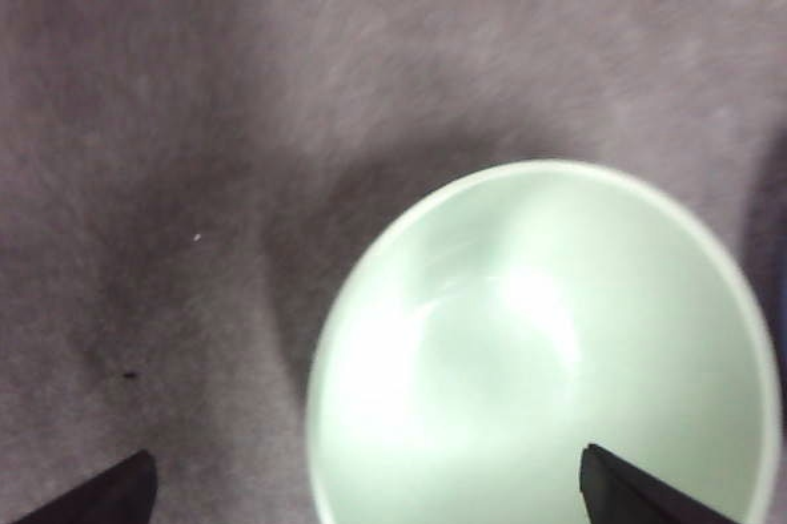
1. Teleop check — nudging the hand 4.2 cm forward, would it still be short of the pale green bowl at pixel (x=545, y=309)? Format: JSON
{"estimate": true}
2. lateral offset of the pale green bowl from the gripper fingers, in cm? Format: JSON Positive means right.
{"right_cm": 6.1}
